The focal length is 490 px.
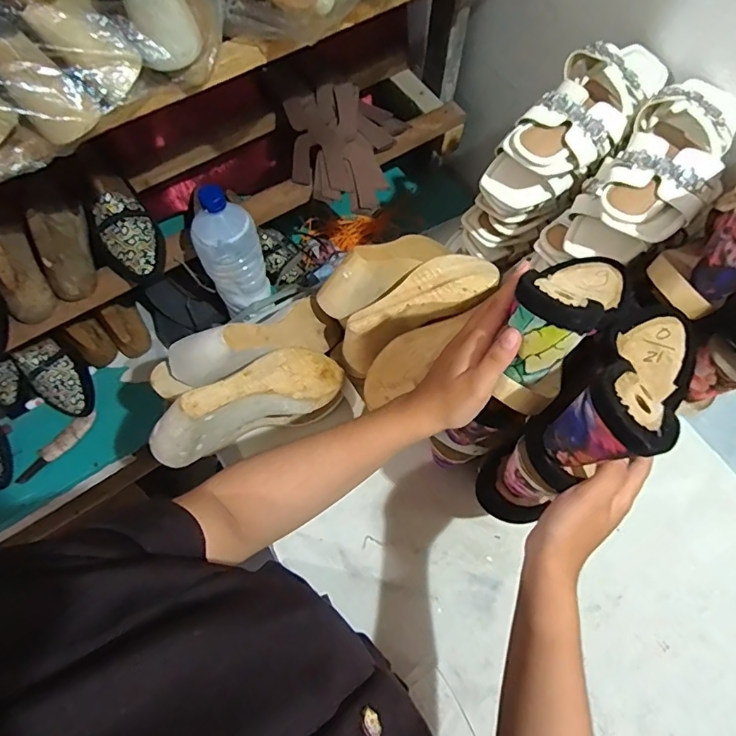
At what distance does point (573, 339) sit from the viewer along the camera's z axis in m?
0.35

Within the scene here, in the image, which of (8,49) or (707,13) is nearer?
(8,49)

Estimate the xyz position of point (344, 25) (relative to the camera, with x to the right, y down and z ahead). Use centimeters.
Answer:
(-2.7, -39.1, 55.9)

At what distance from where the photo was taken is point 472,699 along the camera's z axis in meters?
0.52

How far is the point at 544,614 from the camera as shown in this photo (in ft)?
1.17

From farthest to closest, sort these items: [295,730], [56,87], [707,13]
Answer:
[707,13]
[56,87]
[295,730]

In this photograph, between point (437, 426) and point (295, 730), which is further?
point (437, 426)

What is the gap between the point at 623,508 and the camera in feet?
1.24

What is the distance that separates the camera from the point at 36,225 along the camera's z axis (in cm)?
61.1

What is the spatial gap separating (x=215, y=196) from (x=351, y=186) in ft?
0.81

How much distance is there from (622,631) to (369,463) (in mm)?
387

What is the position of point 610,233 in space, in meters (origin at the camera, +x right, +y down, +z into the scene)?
(0.268, -0.149, 0.542)

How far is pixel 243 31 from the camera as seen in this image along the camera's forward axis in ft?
1.73

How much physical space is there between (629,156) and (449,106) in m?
0.45

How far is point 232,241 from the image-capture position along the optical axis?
0.64m

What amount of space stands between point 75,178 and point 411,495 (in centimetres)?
72.3

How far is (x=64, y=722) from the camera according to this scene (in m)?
0.19

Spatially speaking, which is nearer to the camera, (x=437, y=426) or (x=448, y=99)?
(x=437, y=426)

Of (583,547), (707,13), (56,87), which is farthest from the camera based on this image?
(707,13)

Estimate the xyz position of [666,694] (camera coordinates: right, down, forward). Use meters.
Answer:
(0.322, 0.353, 0.530)

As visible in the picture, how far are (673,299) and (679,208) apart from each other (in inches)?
3.84

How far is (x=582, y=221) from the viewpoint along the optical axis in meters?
0.56

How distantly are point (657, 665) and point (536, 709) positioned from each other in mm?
307
